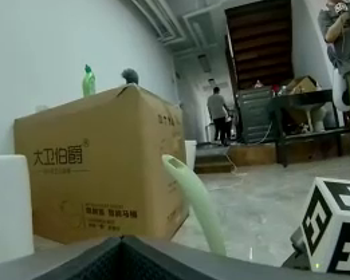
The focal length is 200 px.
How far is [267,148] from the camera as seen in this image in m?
2.936

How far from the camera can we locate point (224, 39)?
14.371 feet

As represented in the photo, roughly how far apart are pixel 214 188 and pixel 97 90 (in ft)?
4.539

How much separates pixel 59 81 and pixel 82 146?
0.851 m

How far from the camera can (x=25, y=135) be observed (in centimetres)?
84.0

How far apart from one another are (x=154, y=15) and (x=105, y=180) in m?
3.214

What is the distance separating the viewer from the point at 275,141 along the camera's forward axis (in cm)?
293.1

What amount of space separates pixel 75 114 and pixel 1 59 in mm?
678

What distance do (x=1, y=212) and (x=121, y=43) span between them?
7.944ft

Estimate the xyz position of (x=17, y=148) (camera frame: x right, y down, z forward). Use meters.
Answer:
(-0.824, 0.048, 0.864)

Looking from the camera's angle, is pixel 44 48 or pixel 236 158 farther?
pixel 236 158

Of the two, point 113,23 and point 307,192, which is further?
point 113,23

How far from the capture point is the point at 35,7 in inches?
41.57

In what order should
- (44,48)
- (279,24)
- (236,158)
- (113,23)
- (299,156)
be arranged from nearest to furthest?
(44,48)
(113,23)
(299,156)
(236,158)
(279,24)

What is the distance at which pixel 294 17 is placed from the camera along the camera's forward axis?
3406mm

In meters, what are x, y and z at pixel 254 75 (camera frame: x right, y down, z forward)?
(1.861, -1.456, 4.613)

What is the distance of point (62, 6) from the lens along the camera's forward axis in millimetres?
1322

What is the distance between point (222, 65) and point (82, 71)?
4.127 metres

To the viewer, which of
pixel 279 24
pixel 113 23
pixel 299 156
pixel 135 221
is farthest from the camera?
pixel 279 24

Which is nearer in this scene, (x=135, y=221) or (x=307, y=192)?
(x=135, y=221)

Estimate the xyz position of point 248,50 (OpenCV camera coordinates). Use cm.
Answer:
(160.5, -185.1, 410.6)

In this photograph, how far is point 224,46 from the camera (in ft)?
15.268

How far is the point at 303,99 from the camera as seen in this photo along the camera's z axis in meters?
2.388
